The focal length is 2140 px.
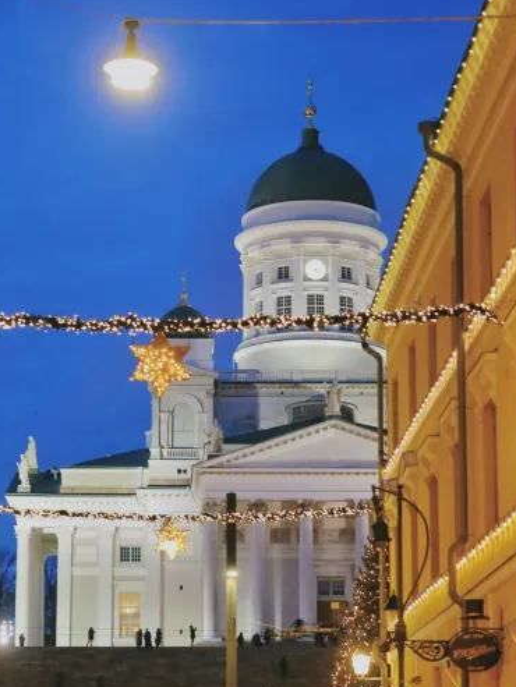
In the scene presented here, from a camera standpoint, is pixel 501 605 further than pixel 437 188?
No

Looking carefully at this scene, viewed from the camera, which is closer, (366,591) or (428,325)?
(428,325)

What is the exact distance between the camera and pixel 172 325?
29.3m

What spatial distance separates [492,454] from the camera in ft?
102

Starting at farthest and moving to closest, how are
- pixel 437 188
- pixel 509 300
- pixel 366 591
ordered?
pixel 366 591
pixel 437 188
pixel 509 300

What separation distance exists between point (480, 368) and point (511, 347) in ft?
7.97

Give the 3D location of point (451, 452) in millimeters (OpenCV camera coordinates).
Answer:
(3166, 1783, 35129)

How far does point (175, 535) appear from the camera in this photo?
73.7 m

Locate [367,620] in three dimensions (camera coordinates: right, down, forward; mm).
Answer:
(3231, 8191, 63211)

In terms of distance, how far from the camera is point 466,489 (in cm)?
3210

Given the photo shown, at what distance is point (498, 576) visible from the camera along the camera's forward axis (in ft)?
94.8

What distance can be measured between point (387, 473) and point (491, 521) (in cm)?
1552

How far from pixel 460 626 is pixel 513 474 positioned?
15.2ft

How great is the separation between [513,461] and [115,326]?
18.6ft

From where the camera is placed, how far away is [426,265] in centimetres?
3851

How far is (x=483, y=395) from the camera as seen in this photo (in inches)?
1223

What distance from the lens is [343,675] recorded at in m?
66.1

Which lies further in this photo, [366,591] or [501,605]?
[366,591]

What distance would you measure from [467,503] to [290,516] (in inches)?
1105

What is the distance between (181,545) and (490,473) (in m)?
49.4

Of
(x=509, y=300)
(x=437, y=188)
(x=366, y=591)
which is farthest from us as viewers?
(x=366, y=591)

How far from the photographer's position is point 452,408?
112 feet

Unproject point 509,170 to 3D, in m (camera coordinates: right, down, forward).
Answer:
(3.37, -2.31, 28.67)
